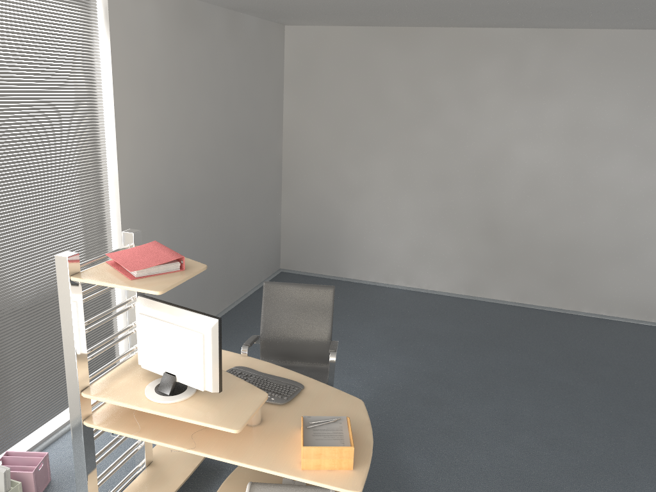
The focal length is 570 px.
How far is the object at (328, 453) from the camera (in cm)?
261.8
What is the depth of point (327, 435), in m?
2.573
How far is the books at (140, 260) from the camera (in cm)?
271.8
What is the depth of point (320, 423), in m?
2.675
